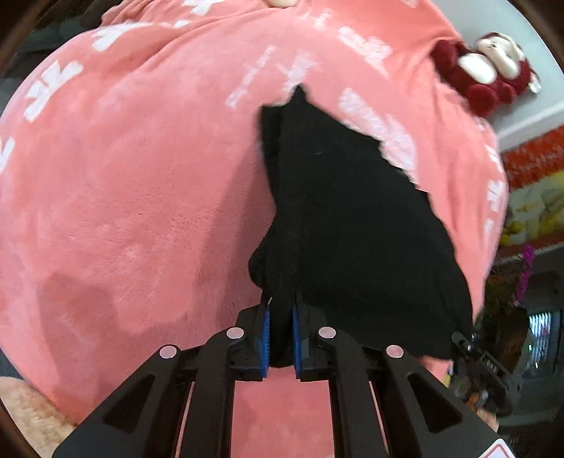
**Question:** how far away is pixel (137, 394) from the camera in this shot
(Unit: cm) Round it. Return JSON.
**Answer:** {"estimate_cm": 4}

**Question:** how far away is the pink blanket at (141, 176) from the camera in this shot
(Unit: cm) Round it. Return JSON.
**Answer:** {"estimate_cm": 14}

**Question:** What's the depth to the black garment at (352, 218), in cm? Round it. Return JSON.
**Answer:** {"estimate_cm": 19}

